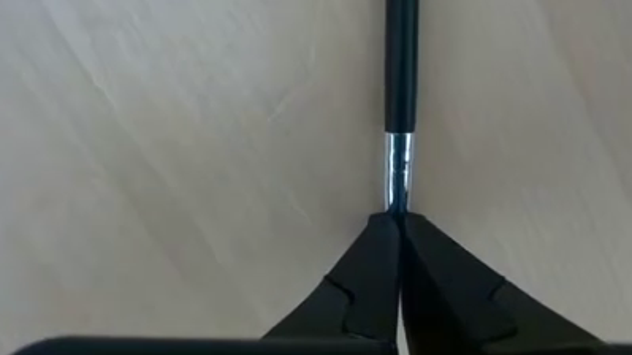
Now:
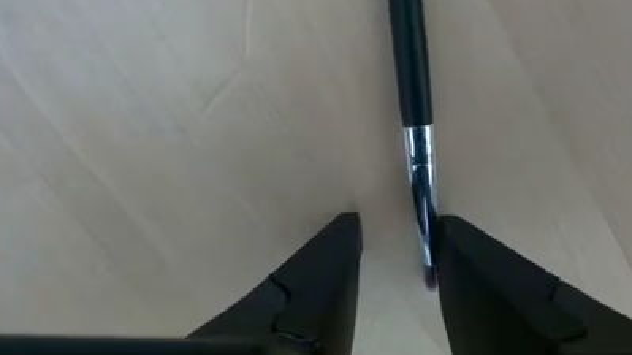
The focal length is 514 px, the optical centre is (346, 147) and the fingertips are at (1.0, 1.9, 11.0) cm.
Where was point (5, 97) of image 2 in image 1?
[83, 99]
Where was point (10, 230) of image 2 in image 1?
[74, 220]
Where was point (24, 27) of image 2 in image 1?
[107, 38]
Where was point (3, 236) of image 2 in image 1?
[68, 226]
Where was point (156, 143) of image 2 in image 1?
[218, 145]
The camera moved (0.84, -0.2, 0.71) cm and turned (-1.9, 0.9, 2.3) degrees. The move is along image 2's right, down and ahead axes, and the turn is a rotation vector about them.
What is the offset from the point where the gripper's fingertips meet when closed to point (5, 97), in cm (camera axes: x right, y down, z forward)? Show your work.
In image 1: (83, 99)
Lens distortion: small
Corrected for the turn = (83, 99) rotated by (1.9, -0.9, -2.3) degrees = (70, 92)
Disparity in x = 70 - 5 = 65 px
Pixels from centre = 70 - 346 = -276 px
Depth = (focal length * move right - pixels from centre * move ahead) / disparity = (514 * 0.84 - (-276) * 0.71) / 65 = (431.76 - (-195.96)) / 65 = 627.72 / 65 = 9.7 cm
Right of the camera = (x - centre x) * depth / focal length = (5 - 346) * 9.7 / 514 = -6.4 cm
Down from the camera = (y - centre y) * depth / focal length = (97 - 147) * 9.7 / 514 = -0.9 cm
Offset = (right, down, depth) - fingertips = (-6.4, -0.9, 9.7) - (1.0, 1.9, 11.0) = (-7.4, -2.8, -1.3) cm
Between the fingers? no
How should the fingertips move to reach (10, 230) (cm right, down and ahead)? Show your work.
In image 1: (74, 220)
Lens distortion: small
Corrected for the turn = (74, 220) rotated by (1.9, -0.9, -2.3) degrees = (68, 214)
Disparity in x = 68 - 10 = 58 px
Pixels from centre = 68 - 346 = -278 px
Depth = (focal length * move right - pixels from centre * move ahead) / disparity = (514 * 0.84 - (-278) * 0.71) / 58 = (431.76 - (-197.38)) / 58 = 629.14 / 58 = 10.8 cm
Right of the camera ≈ -7.2 cm
Down from the camera ≈ 1.8 cm
Offset = (right, down, depth) - fingertips = (-7.2, 1.8, 10.8) - (1.0, 1.9, 11.0) = (-8.2, -0.1, -0.2) cm
Between the fingers? no
